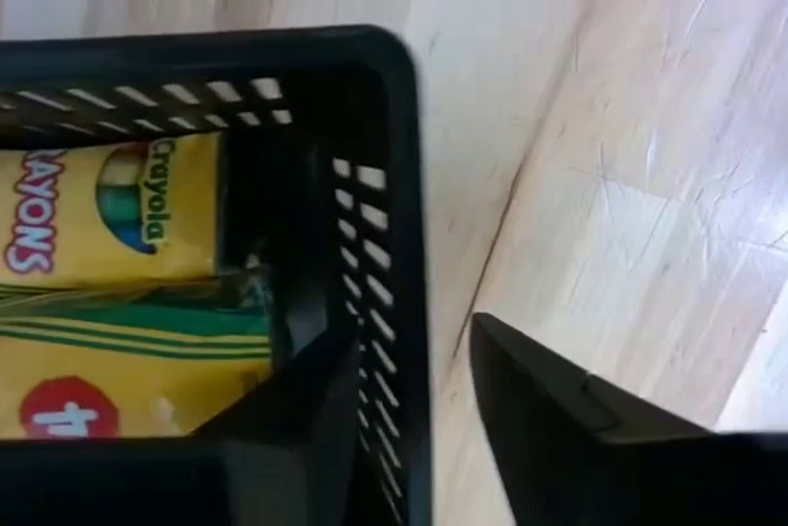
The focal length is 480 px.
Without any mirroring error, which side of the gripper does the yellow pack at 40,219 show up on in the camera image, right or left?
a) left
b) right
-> a) left
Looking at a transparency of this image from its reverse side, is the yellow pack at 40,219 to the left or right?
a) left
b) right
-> b) right
